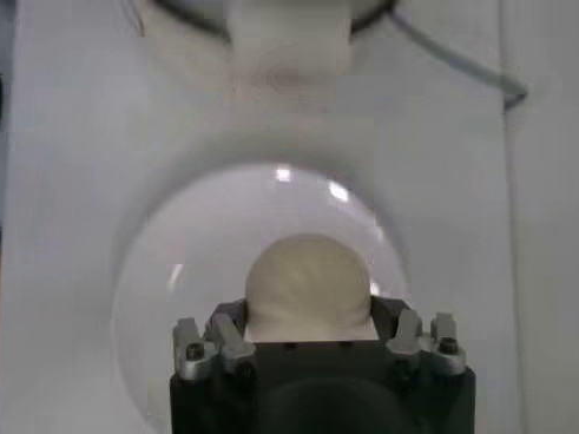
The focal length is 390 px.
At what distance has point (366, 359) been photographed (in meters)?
0.154

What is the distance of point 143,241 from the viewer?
0.395 m

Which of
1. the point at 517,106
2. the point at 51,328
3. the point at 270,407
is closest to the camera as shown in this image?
the point at 270,407

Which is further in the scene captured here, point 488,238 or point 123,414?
point 488,238

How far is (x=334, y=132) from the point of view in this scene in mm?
475

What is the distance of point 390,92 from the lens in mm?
496

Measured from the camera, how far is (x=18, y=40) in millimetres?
419

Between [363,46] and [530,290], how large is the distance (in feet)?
1.271

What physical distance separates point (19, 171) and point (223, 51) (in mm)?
270

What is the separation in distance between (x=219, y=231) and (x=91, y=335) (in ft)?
0.548

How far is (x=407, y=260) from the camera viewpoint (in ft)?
1.556

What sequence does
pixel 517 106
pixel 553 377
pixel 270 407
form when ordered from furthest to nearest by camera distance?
pixel 517 106, pixel 553 377, pixel 270 407

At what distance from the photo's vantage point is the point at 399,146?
1.606 ft

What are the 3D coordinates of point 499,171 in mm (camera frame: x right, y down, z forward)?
(282, -61, 513)

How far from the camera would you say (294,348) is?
16.5cm

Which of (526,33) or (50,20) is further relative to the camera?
(526,33)

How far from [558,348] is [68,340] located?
1.769 feet

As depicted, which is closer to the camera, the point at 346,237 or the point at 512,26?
the point at 346,237

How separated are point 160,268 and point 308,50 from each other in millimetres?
262

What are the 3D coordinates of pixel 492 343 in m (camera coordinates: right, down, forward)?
(0.259, 0.162, 0.483)

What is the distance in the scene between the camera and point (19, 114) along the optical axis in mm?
411

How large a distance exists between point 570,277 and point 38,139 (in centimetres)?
59.7

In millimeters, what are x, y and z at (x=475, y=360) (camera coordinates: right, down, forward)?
(235, 180, 476)
